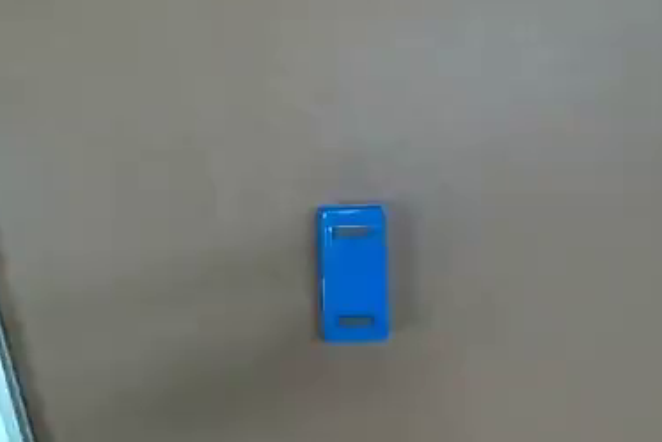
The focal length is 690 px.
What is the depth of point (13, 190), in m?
0.573
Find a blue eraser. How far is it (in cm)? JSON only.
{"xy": [350, 228], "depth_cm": 53.8}
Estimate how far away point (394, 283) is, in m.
0.576
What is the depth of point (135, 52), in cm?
56.0
